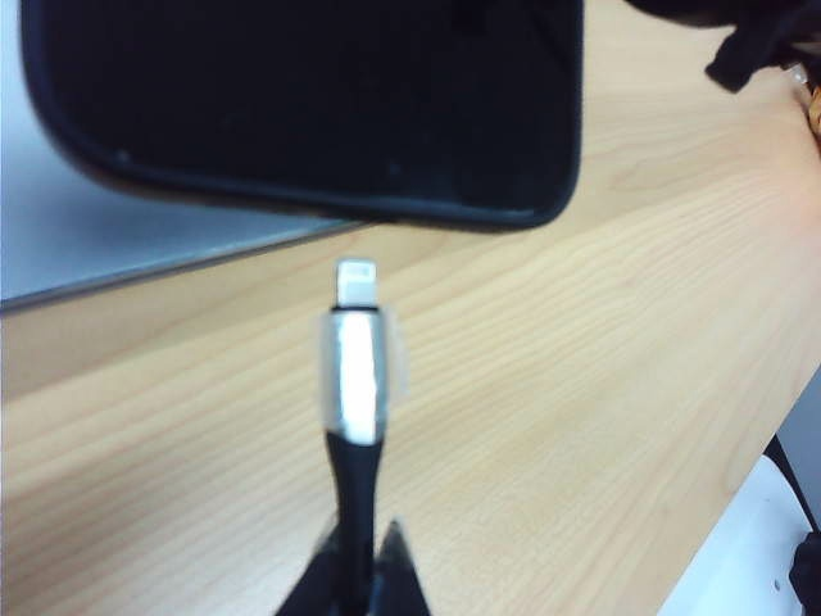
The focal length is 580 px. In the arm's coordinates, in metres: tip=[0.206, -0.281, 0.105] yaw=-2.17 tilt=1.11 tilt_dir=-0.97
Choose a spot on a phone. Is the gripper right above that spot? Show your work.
Phone: at (303, 102)
Going straight down, the gripper lands at: (205, 566)
Error right in the image ≈ -0.034 m (measured in the arm's xy plane; from this camera angle, the point appears right of the landing spot)
Error up in the image ≈ 0.047 m
Image right, in the arm's axes = (cos(yaw), sin(yaw)) = (cos(-2.17), sin(-2.17)) = (-0.564, -0.826)
Image up, in the arm's axes = (-sin(yaw), cos(yaw)) = (0.826, -0.564)
Move = error right × image right + error up × image up = -0.034 × (-0.564, -0.826) + 0.047 × (0.826, -0.564) = (0.058, 0.002) m
Target = tip + move = (0.206, -0.281) + (0.058, 0.002) = (0.264, -0.279) m
Distance to move = √(0.058² + 0.002²) = 0.058 m
Lined up (within 0.02 m)? 0.058 ≥ 0.02, so no
